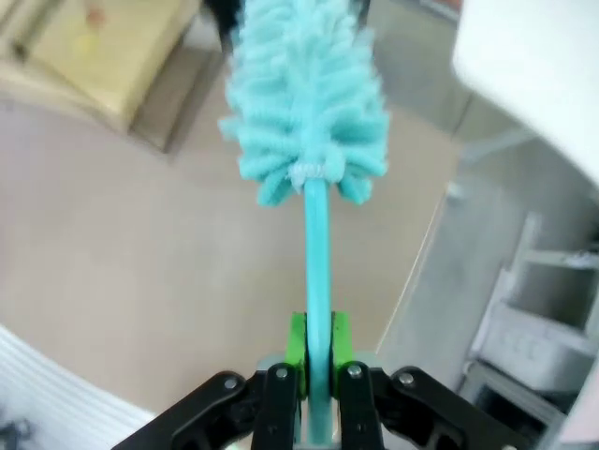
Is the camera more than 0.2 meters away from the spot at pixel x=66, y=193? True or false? true
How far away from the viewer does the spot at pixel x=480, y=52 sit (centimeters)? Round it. Around 45 centimeters.
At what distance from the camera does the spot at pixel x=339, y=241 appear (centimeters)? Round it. 46 centimeters, roughly.
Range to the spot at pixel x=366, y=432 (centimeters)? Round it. Roughly 8 centimeters.
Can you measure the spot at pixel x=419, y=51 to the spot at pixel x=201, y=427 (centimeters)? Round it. 147 centimeters
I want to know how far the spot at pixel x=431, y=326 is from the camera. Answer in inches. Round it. The camera is 50 inches from the spot at pixel x=431, y=326.
